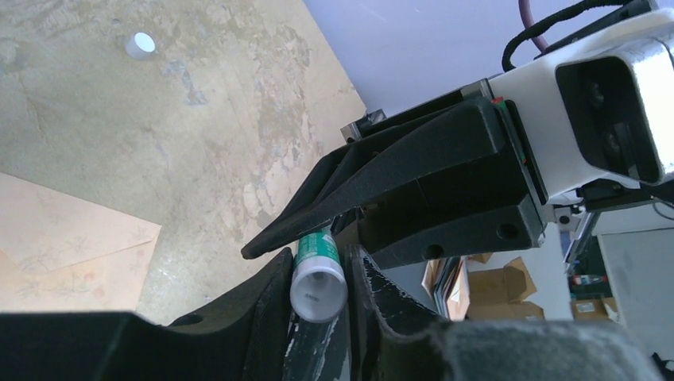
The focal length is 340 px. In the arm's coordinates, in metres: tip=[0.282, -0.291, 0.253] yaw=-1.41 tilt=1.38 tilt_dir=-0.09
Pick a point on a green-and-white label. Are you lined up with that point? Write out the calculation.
Green-and-white label: pixel (316, 242)
Where the gripper would land if lowered straight down: (323, 249)
Gap right in the picture ~ -0.010 m
Gap up in the picture ~ 0.001 m
Picture right, in the arm's axes = (cos(yaw), sin(yaw)) = (cos(-1.41), sin(-1.41)) = (0.160, -0.987)
Picture up, in the arm's axes = (-sin(yaw), cos(yaw)) = (0.987, 0.160)
Move = gap right * picture right + gap up * picture up = -0.010 * (0.160, -0.987) + 0.001 * (0.987, 0.160) = (-0.001, 0.010) m
Target = tip + move = (0.282, -0.291) + (-0.001, 0.010) = (0.281, -0.281) m
Length of the move = sqrt((-0.001)**2 + 0.010**2) = 0.010 m
Lined up (within 0.02 m)? 0.010 < 0.02, so yes
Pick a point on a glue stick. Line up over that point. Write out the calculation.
Glue stick: pixel (319, 290)
Where the gripper would land if lowered straight down: (323, 249)
Gap right in the picture ~ -0.024 m
Gap up in the picture ~ -0.021 m
Picture right, in the arm's axes = (cos(yaw), sin(yaw)) = (cos(-1.41), sin(-1.41)) = (0.160, -0.987)
Picture up, in the arm's axes = (-sin(yaw), cos(yaw)) = (0.987, 0.160)
Move = gap right * picture right + gap up * picture up = -0.024 * (0.160, -0.987) + (-0.021) * (0.987, 0.160) = (-0.025, 0.020) m
Target = tip + move = (0.282, -0.291) + (-0.025, 0.020) = (0.257, -0.271) m
Length of the move = sqrt((-0.025)**2 + 0.020**2) = 0.032 m
Lined up to begin with (within 0.02 m)? 0.032 >= 0.02, so no
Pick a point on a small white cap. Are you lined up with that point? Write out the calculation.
Small white cap: pixel (141, 43)
Where the gripper would land if lowered straight down: (323, 249)
Gap right in the picture ~ -0.038 m
Gap up in the picture ~ 0.234 m
Picture right, in the arm's axes = (cos(yaw), sin(yaw)) = (cos(-1.41), sin(-1.41)) = (0.160, -0.987)
Picture up, in the arm's axes = (-sin(yaw), cos(yaw)) = (0.987, 0.160)
Move = gap right * picture right + gap up * picture up = -0.038 * (0.160, -0.987) + 0.234 * (0.987, 0.160) = (0.225, 0.075) m
Target = tip + move = (0.282, -0.291) + (0.225, 0.075) = (0.507, -0.216) m
Length of the move = sqrt(0.225**2 + 0.075**2) = 0.237 m
Lined up (within 0.02 m)? 0.237 >= 0.02, so no
